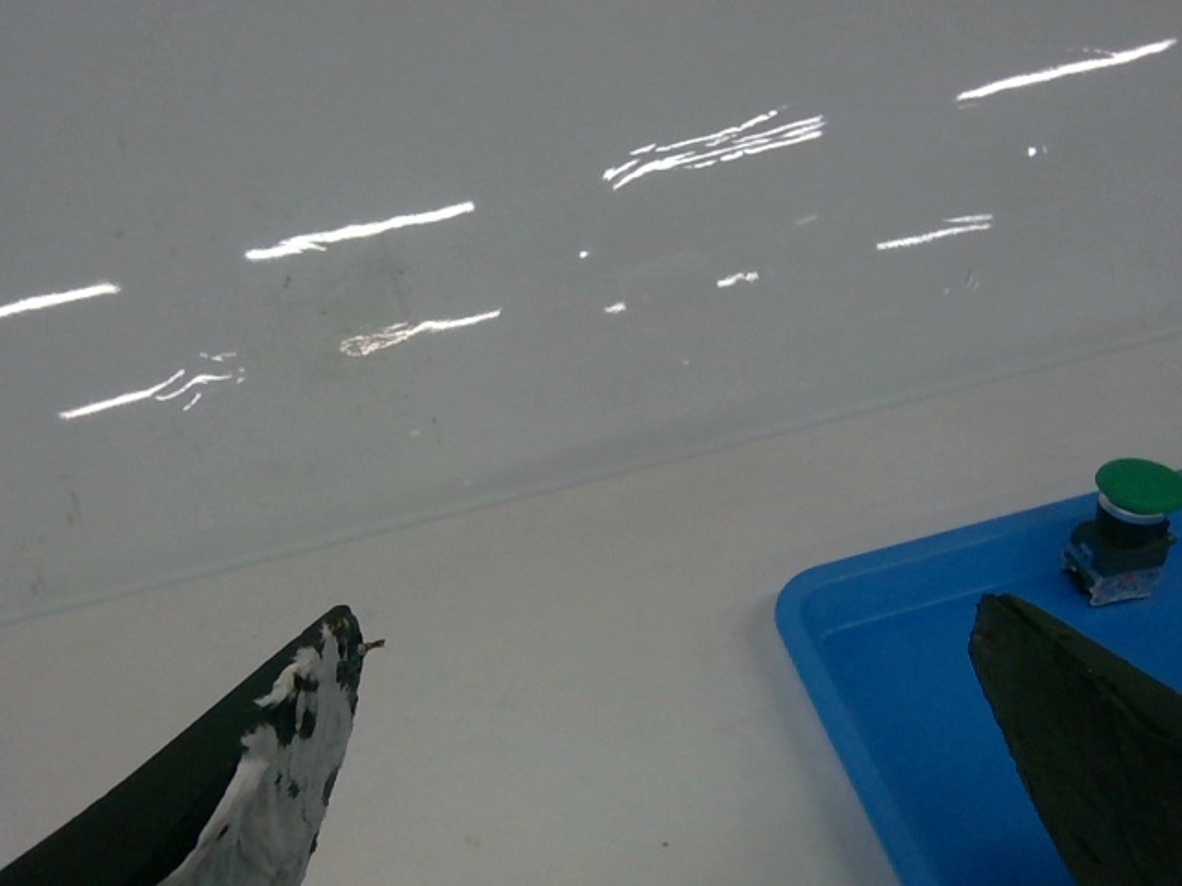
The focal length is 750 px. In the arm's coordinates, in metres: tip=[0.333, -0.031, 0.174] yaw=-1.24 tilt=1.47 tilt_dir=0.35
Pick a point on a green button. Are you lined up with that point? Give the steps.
Green button: at (1127, 526)
Where the gripper would land if it went straight down: below the image
Error right in the image: about 0.215 m
Error up in the image: about 0.200 m
Image right, in the arm's axes = (cos(yaw), sin(yaw)) = (cos(-1.24), sin(-1.24)) = (0.325, -0.946)
Image up, in the arm's axes = (-sin(yaw), cos(yaw)) = (0.946, 0.325)
Move = error right * image right + error up * image up = 0.215 * (0.325, -0.946) + 0.200 * (0.946, 0.325) = (0.259, -0.138) m
Goal = tip + move = (0.333, -0.031) + (0.259, -0.138) = (0.592, -0.169) m
Distance to move = sqrt(0.259^2 + (-0.138)^2) = 0.293 m
Lined up (within 0.02 m)? 0.293 >= 0.02, so no
